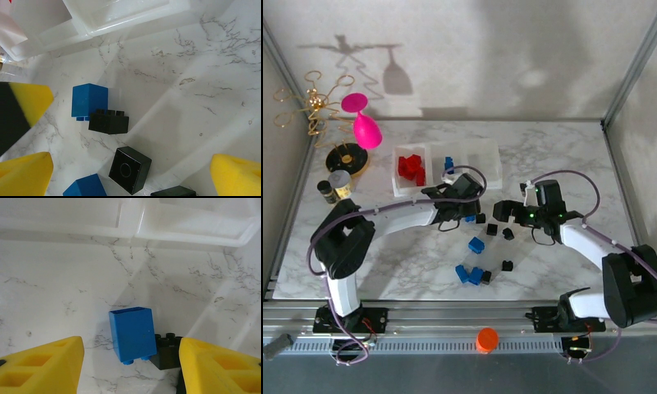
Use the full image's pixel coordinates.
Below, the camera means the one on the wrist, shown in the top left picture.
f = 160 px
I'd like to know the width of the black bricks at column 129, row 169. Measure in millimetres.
36 millimetres.
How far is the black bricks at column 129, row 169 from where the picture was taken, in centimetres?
15.0 centimetres.
